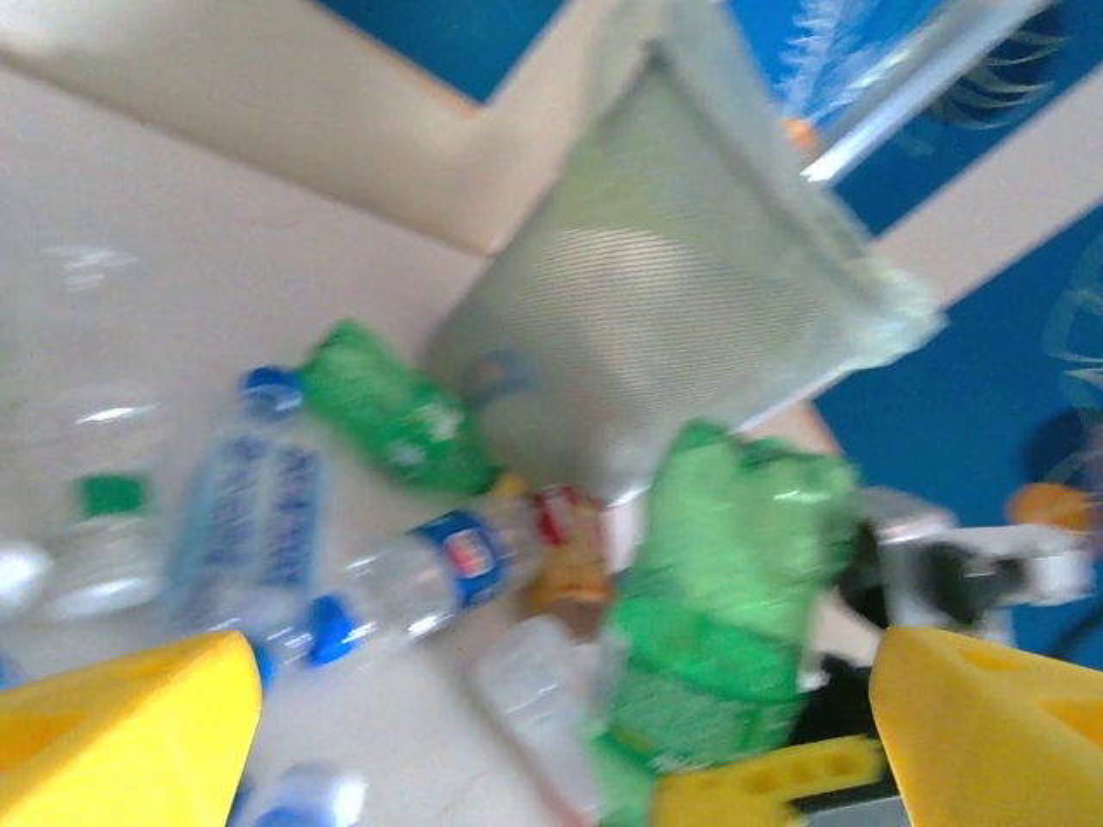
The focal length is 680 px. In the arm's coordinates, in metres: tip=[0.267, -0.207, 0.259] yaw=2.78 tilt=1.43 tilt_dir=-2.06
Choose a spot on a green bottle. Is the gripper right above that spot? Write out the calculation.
Green bottle: at (404, 422)
Going straight down, the gripper lands: below the image
Offset right in the image ~ 0.041 m
Offset up in the image ~ 0.269 m
Image right, in the arm's axes = (cos(yaw), sin(yaw)) = (cos(2.78), sin(2.78)) = (-0.935, 0.354)
Image up, in the arm's axes = (-sin(yaw), cos(yaw)) = (-0.354, -0.935)
Move = offset right * image right + offset up * image up = 0.041 * (-0.935, 0.354) + 0.269 * (-0.354, -0.935) = (-0.134, -0.237) m
Goal = tip + move = (0.267, -0.207) + (-0.134, -0.237) = (0.133, -0.444) m
Distance to move = sqrt((-0.134)**2 + (-0.237)**2) = 0.272 m
Lined up (within 0.02 m)? 0.272 >= 0.02, so no
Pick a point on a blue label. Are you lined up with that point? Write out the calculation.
Blue label: at (466, 541)
Going straight down, the gripper lands: below the image
Offset right in the image ~ 0.091 m
Offset up in the image ~ 0.199 m
Image right, in the arm's axes = (cos(yaw), sin(yaw)) = (cos(2.78), sin(2.78)) = (-0.935, 0.354)
Image up, in the arm's axes = (-sin(yaw), cos(yaw)) = (-0.354, -0.935)
Move = offset right * image right + offset up * image up = 0.091 * (-0.935, 0.354) + 0.199 * (-0.354, -0.935) = (-0.156, -0.154) m
Goal = tip + move = (0.267, -0.207) + (-0.156, -0.154) = (0.111, -0.361) m
Distance to move = sqrt((-0.156)**2 + (-0.154)**2) = 0.219 m
Lined up (within 0.02 m)? 0.219 >= 0.02, so no
